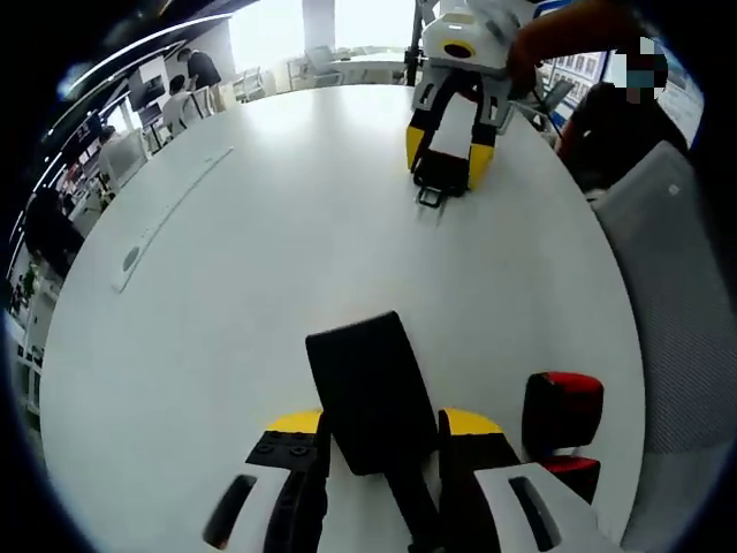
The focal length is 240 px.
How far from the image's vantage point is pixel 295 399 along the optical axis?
127mm

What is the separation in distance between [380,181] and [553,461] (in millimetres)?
266

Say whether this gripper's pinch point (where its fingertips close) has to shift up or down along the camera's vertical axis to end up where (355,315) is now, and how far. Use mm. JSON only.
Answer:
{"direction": "up", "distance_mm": 45}

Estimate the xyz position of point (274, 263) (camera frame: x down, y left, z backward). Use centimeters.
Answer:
(-2.3, 8.1, -17.6)

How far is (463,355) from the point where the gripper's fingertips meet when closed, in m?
0.057

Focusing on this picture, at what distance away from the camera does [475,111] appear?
381 millimetres

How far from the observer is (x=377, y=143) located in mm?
272

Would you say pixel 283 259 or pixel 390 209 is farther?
pixel 390 209

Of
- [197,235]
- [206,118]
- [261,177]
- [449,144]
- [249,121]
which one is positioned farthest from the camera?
[206,118]

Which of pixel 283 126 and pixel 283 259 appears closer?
pixel 283 259

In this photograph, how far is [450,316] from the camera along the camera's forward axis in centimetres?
15.3

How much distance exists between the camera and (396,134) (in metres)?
0.289

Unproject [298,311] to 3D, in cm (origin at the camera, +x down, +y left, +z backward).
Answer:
(1.2, 5.4, -15.6)

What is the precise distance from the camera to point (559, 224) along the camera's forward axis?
0.202 metres

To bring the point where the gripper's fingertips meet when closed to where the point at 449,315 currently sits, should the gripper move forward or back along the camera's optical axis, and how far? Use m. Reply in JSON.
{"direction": "forward", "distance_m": 0.038}

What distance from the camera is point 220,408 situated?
0.121m

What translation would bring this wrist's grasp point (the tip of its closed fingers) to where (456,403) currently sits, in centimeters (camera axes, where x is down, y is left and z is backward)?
(0.5, -4.1, -1.0)

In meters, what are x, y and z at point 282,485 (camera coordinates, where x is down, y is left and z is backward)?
(0.053, 0.027, -0.048)

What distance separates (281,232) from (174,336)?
0.130 metres

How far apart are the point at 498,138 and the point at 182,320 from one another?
1.536 feet

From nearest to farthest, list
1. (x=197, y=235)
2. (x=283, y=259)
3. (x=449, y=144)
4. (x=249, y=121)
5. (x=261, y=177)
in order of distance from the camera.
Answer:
1. (x=283, y=259)
2. (x=197, y=235)
3. (x=261, y=177)
4. (x=449, y=144)
5. (x=249, y=121)

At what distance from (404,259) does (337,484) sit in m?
0.154

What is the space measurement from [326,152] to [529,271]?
0.260 metres

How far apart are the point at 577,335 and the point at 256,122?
0.604 metres

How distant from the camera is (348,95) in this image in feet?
1.407

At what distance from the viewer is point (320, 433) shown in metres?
0.084

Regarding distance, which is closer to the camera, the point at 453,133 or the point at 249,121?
the point at 453,133
